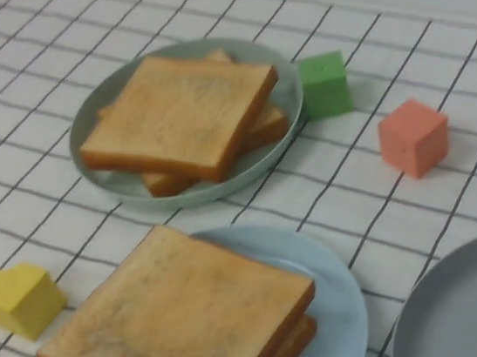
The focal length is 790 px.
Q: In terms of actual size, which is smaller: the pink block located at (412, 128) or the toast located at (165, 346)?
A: the pink block
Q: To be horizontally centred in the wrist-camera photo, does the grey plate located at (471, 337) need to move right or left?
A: left
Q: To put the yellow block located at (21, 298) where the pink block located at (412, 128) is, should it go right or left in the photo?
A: right
